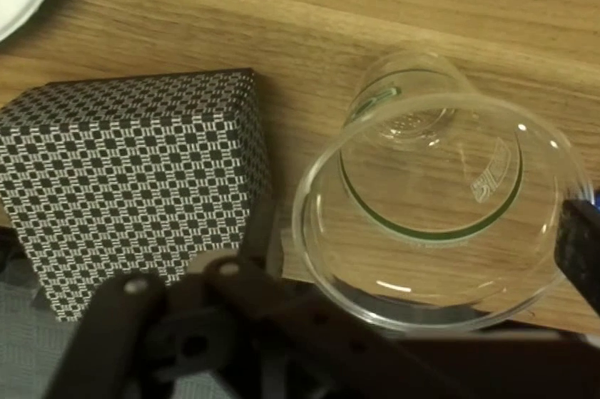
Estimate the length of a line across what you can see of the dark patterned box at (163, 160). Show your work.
Actual size ≈ 12.1 cm
Edges: (11, 220), (261, 123)
Apparent size = √((261 - 11)² + (220 - 123)²) = 268 px
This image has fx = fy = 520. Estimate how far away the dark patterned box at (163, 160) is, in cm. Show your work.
Depth = focal length × actual size / apparent size = 520 × 12.1 / 268 = 23.5 cm
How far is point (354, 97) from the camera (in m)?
0.265
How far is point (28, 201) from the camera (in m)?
0.232
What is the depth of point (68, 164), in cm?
22.2
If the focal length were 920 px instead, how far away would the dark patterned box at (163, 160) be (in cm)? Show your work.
Depth = focal length × actual size / apparent size = 920 × 12.1 / 268 = 41.5 cm
